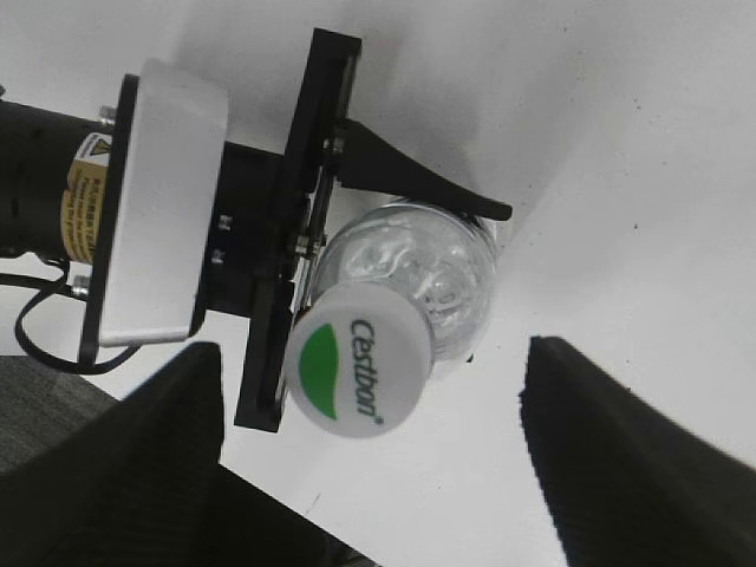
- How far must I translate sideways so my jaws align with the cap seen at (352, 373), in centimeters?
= left by 0.5
